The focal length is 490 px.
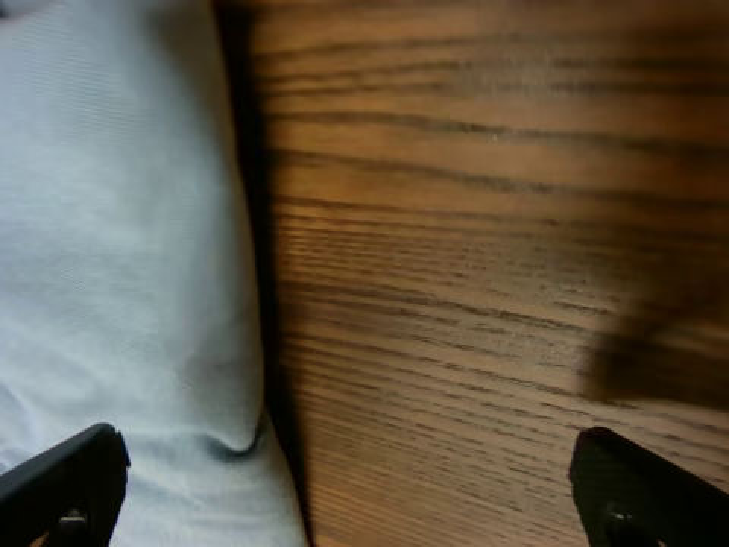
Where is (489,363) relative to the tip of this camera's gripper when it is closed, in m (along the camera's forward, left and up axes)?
(0.019, -0.032, 0.014)

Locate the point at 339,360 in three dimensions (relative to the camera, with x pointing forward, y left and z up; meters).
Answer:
(0.133, 0.007, -0.023)

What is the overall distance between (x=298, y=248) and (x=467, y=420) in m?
0.060

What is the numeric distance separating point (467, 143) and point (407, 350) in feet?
0.170

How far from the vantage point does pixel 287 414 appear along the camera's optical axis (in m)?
0.151

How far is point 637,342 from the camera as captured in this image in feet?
0.324

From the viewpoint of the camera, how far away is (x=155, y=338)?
0.131 m

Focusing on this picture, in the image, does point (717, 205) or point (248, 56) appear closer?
point (717, 205)

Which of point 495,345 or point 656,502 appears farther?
point 495,345

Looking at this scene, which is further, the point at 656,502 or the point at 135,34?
the point at 135,34

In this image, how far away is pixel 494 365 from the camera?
0.114m

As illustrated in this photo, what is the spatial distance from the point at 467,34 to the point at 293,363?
0.094 meters

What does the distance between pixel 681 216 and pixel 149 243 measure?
0.371 ft

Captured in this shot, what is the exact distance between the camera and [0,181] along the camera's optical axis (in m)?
0.133

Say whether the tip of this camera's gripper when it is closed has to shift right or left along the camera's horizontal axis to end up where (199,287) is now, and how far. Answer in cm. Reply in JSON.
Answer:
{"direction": "left", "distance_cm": 3.7}

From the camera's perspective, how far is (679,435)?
103mm

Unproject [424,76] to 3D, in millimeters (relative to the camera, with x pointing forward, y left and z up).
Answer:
(95, -12, 38)

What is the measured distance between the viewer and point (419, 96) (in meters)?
0.097

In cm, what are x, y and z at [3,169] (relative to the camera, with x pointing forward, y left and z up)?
(13.1, 9.9, 2.9)

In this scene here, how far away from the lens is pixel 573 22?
8.2cm

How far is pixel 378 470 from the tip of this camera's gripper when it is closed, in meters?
0.054

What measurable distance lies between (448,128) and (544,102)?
18 millimetres

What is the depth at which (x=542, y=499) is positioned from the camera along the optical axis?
12.3cm

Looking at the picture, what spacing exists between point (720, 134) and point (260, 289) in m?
0.105

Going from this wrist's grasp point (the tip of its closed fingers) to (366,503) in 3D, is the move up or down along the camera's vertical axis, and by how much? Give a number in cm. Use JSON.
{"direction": "down", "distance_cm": 3.6}
